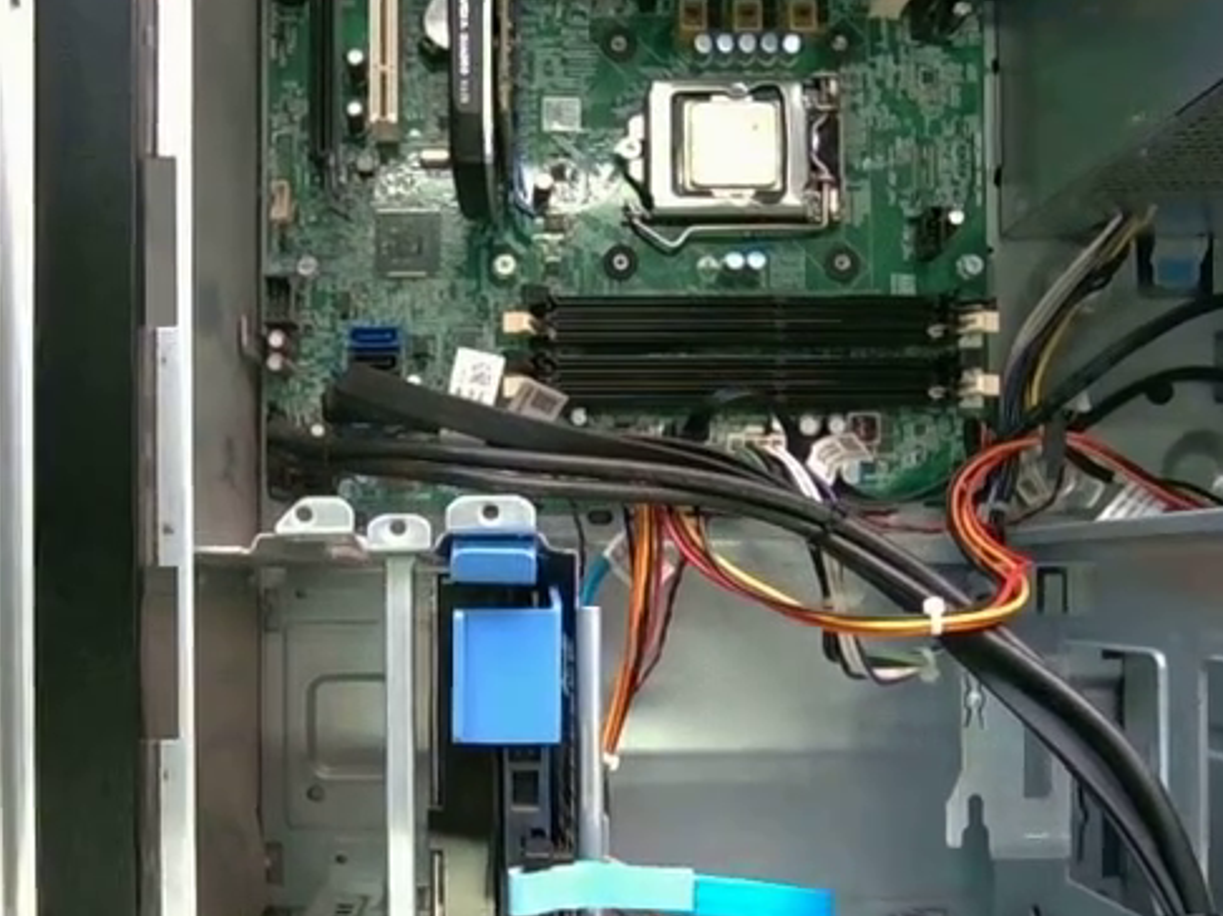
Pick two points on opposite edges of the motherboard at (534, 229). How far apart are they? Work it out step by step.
Actual size: about 24.5 cm
Edge pixels: (268, 229), (987, 229)
Apparent size = 987 - 268 = 719 px
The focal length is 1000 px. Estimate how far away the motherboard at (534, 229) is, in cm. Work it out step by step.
Distance = focal length * actual size / apparent size = 1000 * 24.5 / 719 = 34.1 cm
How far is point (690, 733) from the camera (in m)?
0.350
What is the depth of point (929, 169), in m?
0.337
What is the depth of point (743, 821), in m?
0.349
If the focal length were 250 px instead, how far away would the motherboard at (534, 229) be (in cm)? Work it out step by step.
Distance = focal length * actual size / apparent size = 250 * 24.5 / 719 = 8.5 cm
